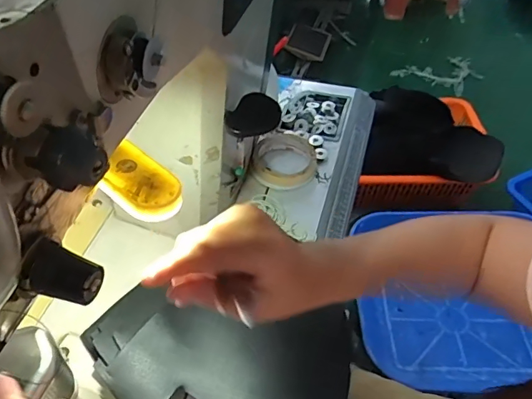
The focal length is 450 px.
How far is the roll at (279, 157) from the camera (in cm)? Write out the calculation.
Endpoints: (251, 161), (317, 161)
Physical size ≈ 9.4 cm
Apparent size = 317 - 251 = 66 px
Distance from the camera = focal length · physical size / apparent size = 450 · 9.4 / 66 = 64.1 cm
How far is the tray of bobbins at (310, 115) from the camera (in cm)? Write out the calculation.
Endpoints: (282, 107), (347, 107)
Physical size ≈ 10.4 cm
Apparent size = 347 - 282 = 65 px
Distance from the camera = focal length · physical size / apparent size = 450 · 10.4 / 65 = 72.0 cm
